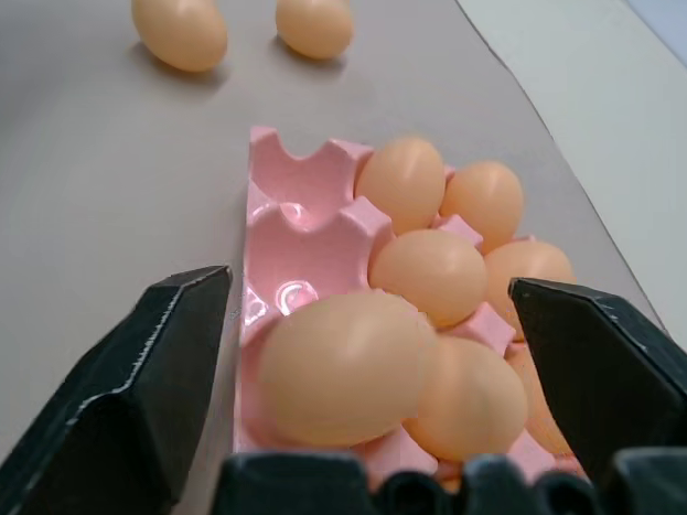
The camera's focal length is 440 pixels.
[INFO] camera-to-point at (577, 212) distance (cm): 28.2
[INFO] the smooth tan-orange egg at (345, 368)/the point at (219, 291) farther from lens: smooth tan-orange egg at (345, 368)
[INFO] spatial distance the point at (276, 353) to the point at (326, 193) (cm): 9.2
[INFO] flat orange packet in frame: NO
